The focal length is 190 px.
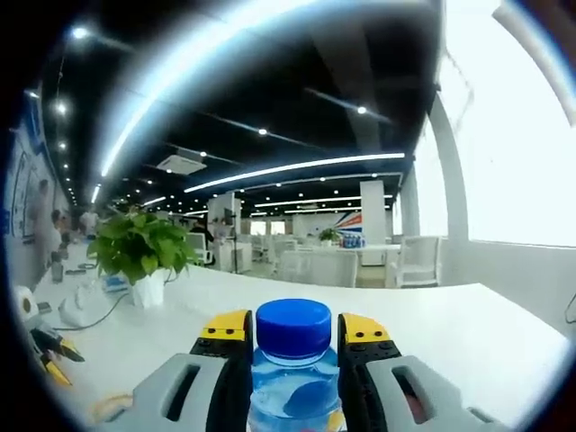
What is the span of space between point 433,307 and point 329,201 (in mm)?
4580

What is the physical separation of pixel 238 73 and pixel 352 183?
13.168ft

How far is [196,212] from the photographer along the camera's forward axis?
513.1cm

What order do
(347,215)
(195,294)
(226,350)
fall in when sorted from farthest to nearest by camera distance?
1. (347,215)
2. (195,294)
3. (226,350)

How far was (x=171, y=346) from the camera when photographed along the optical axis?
0.275 meters

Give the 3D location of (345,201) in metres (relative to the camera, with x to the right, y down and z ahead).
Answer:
(1.357, -0.505, 4.927)

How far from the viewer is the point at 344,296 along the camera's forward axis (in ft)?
2.233

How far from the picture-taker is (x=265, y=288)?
0.812 metres

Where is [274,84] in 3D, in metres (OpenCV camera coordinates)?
(-0.248, -1.747, 1.975)

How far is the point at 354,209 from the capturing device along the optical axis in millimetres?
4838

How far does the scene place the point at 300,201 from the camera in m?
5.004

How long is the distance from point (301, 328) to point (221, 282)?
3.027ft

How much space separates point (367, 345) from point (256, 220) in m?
4.976

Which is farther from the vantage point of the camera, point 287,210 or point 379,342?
point 287,210

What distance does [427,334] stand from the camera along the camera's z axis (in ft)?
1.004

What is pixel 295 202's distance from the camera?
502.0 cm

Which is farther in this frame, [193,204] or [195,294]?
[193,204]
